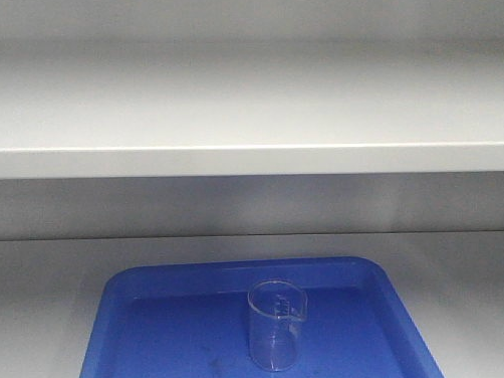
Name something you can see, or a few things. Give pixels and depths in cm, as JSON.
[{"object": "clear glass beaker", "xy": [274, 333], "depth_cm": 53.1}]
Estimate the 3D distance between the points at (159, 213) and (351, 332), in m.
0.327
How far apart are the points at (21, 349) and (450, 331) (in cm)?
46.7
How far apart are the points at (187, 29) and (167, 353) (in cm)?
38.4
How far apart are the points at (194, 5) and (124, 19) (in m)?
0.087
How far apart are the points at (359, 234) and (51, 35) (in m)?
0.496
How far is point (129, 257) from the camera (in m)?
0.677
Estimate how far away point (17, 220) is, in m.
0.717
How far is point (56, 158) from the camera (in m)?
0.290
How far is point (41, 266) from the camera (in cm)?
66.0
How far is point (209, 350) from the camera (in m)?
0.521
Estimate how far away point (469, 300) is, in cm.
60.4
